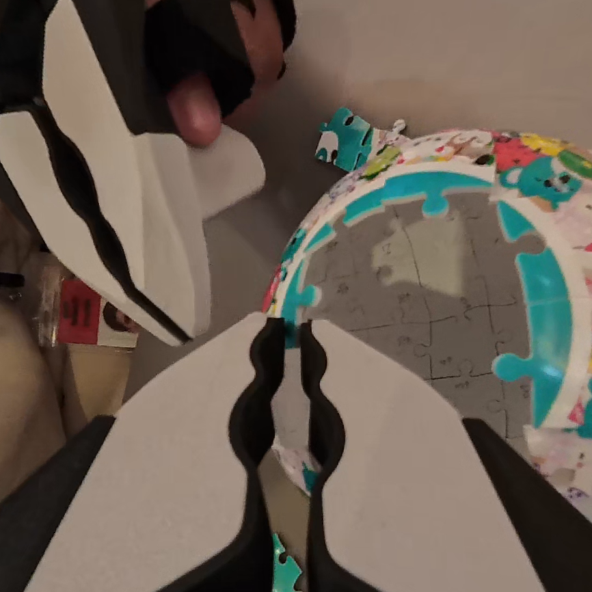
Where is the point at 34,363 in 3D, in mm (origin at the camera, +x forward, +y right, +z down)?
(430, -208, 56)

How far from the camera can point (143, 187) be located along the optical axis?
0.487 ft

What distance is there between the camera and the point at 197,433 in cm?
8.8

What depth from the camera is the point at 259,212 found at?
1.091ft

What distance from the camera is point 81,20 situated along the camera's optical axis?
15.0cm

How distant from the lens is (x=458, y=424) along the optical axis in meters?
0.091

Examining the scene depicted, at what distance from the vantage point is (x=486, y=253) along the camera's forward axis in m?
0.117

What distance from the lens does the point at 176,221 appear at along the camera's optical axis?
152 mm

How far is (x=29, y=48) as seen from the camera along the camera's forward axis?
0.574ft

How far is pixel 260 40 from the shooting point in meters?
0.213
